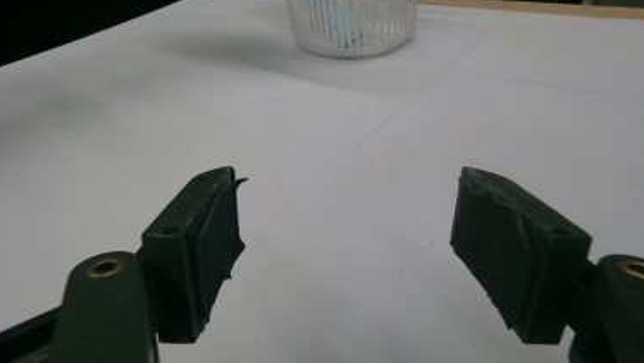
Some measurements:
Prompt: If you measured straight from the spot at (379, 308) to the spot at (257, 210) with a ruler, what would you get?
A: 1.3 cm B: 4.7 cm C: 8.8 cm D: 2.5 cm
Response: C

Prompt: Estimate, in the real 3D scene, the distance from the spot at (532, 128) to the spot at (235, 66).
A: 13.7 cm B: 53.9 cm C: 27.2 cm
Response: C

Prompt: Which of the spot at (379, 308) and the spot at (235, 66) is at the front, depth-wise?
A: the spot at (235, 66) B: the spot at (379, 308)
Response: B

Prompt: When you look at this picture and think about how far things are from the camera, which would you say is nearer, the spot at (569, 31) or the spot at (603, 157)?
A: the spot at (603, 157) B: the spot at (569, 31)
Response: A

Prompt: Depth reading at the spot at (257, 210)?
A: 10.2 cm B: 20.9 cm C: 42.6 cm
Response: B

